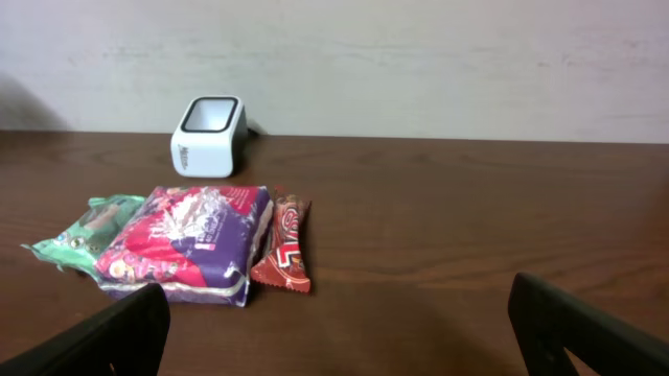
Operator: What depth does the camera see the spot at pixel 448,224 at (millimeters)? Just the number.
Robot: 393
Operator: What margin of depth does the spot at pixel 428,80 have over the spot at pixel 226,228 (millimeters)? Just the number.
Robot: 237
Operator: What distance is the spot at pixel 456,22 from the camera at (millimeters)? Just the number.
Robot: 491
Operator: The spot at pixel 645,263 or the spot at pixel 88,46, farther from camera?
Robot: spot at pixel 88,46
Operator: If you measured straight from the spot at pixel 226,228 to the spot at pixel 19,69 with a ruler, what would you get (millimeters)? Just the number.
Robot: 594
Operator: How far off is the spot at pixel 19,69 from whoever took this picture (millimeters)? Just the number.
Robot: 593
